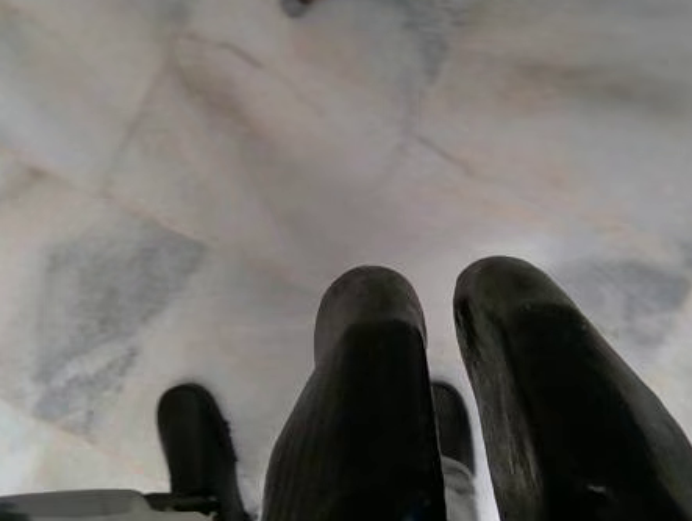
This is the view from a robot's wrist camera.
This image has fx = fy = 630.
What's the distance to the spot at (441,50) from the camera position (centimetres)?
Somewhere near 65.8 centimetres.
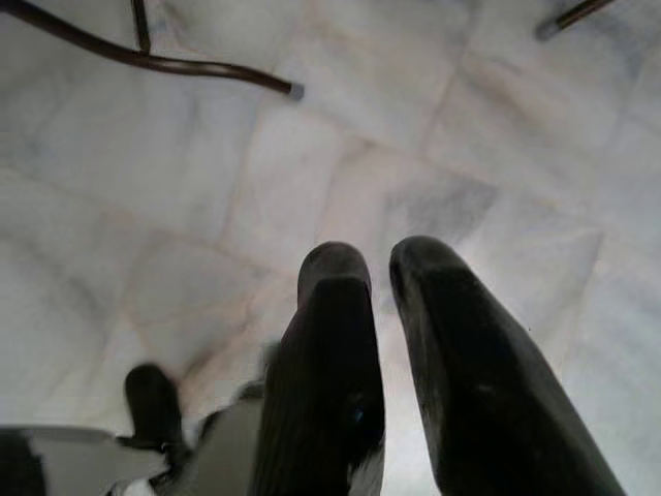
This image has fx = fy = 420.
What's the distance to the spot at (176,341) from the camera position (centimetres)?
Somewhere near 64.9 centimetres.
